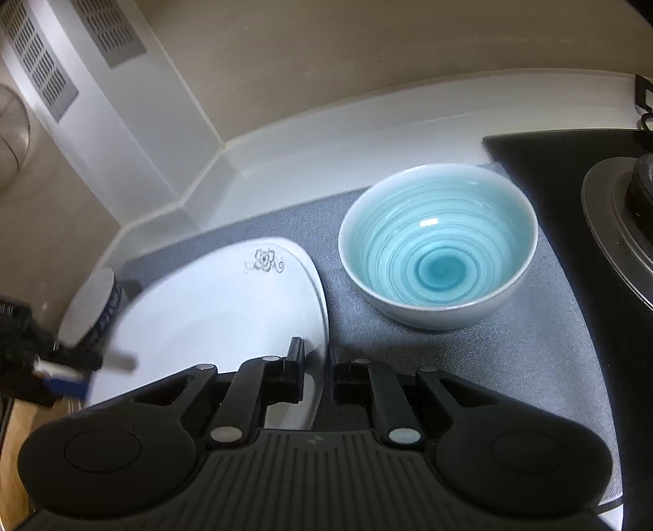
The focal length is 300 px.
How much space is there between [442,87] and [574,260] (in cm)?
27.4

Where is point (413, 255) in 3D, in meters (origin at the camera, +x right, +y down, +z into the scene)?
(0.067, -0.012, 0.203)

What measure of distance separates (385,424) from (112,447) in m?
0.059

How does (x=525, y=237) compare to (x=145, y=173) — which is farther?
(x=145, y=173)

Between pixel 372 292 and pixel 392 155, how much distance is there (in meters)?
0.232

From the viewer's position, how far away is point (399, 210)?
0.671 ft

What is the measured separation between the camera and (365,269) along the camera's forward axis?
0.611 ft

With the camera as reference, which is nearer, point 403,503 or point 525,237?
point 403,503

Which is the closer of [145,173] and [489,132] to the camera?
[489,132]

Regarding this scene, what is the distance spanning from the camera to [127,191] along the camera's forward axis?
1.166 ft

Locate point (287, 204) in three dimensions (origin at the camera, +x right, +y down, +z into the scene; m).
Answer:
(-0.032, -0.076, 0.332)

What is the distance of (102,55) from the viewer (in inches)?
8.88

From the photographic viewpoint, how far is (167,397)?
7.2 centimetres

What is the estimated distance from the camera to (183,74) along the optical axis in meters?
0.345

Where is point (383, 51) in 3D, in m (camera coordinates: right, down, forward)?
(0.083, -0.274, 0.296)

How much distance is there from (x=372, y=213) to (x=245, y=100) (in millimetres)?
306

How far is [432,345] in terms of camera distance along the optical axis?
0.167 metres

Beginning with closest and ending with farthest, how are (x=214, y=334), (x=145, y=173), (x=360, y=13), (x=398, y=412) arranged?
(x=398, y=412), (x=214, y=334), (x=360, y=13), (x=145, y=173)

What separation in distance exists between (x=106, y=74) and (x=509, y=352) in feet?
1.527

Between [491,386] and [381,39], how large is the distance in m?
0.376

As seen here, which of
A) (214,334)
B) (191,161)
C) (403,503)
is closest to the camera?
(403,503)

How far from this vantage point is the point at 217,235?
337 mm

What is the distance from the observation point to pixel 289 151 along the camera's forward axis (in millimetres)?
421
